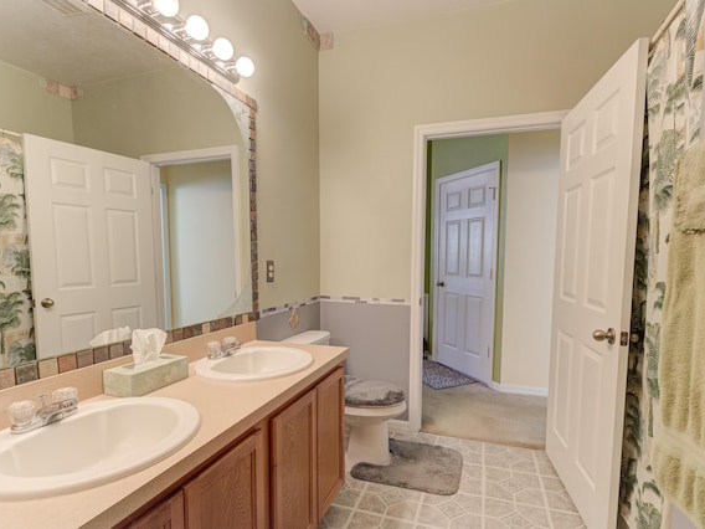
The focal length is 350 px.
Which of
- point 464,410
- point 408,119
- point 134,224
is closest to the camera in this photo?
point 134,224

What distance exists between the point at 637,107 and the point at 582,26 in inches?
39.7

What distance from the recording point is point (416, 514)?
162 centimetres

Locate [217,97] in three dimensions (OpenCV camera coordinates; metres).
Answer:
(-0.59, -0.73, 1.57)

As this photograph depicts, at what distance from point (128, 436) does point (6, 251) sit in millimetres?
555

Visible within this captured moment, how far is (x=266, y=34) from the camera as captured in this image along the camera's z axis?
1872mm

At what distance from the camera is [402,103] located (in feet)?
7.35

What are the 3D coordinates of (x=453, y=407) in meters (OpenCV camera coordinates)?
(0.80, 1.12, 2.71)

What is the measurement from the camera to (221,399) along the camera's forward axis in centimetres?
105

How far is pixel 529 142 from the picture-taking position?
274cm

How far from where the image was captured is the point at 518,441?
7.26ft

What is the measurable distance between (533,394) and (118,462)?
3026 mm

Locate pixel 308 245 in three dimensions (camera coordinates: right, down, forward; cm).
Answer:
(-28, -13, 233)

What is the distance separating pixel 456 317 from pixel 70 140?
320 centimetres

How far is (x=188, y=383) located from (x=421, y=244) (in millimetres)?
1559

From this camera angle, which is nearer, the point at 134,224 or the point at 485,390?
the point at 134,224

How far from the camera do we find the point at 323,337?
2188mm

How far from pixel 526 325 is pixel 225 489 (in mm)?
2656

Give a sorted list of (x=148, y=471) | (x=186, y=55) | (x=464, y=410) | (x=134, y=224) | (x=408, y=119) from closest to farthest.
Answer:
(x=148, y=471) → (x=134, y=224) → (x=186, y=55) → (x=408, y=119) → (x=464, y=410)

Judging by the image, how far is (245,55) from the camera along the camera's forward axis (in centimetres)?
173

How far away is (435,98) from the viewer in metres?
2.17

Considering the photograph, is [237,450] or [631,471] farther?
[631,471]

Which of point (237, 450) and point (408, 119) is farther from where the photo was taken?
point (408, 119)
